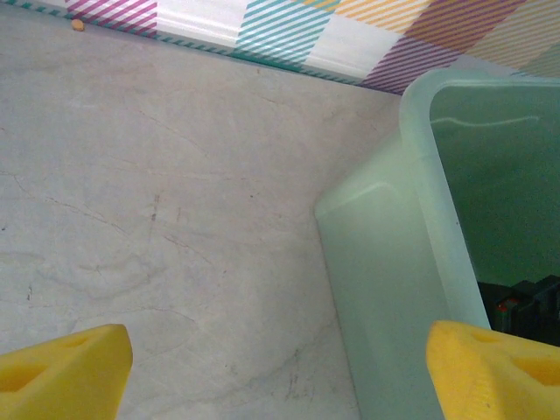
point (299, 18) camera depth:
14.3 in
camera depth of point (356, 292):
11.9 in
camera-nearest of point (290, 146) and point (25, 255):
Point (25, 255)
